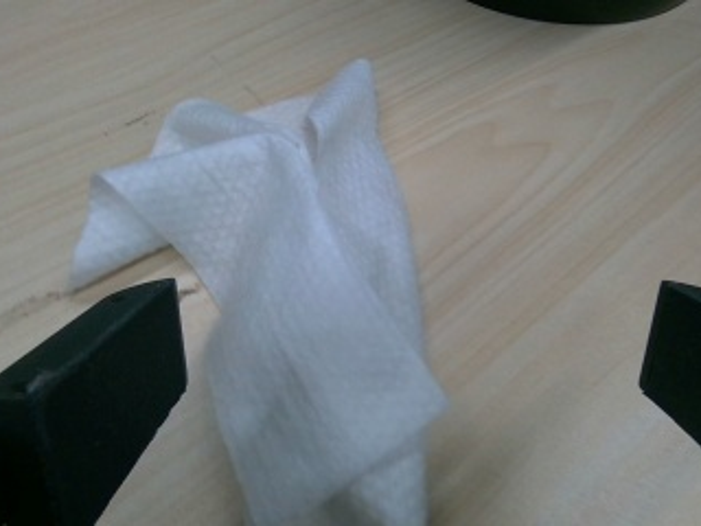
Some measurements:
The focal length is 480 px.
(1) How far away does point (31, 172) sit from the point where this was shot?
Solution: 0.175 metres or so.
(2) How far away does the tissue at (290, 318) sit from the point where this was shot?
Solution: 0.117 metres or so.
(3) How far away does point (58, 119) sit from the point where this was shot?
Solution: 0.188 metres or so.
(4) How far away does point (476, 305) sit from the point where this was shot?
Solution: 0.148 metres or so.
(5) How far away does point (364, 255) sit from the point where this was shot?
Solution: 0.138 metres or so.
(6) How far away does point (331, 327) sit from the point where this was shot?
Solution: 0.115 metres or so.
